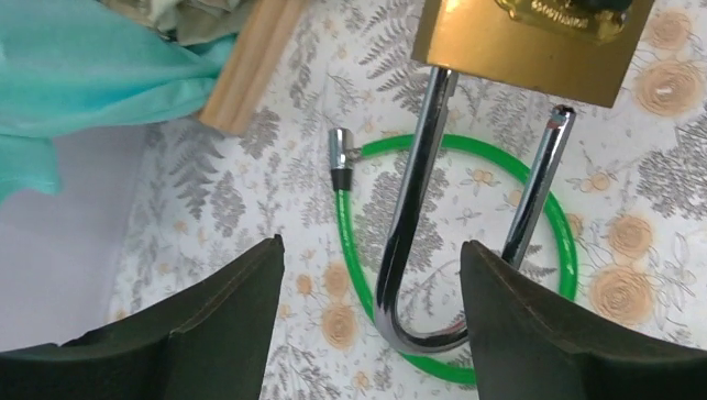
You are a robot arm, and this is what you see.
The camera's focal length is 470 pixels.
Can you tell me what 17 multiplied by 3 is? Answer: It's 51
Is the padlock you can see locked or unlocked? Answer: It is unlocked, with one end of its shackle free of the body.
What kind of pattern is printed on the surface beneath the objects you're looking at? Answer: Floral
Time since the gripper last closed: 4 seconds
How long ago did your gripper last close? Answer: 4 seconds ago
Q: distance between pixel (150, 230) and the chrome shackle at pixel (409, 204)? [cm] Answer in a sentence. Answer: The distance from pixel (150, 230) to the chrome shackle at pixel (409, 204) is 56.1 centimeters.
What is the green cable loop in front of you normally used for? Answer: Locking up a bicycle
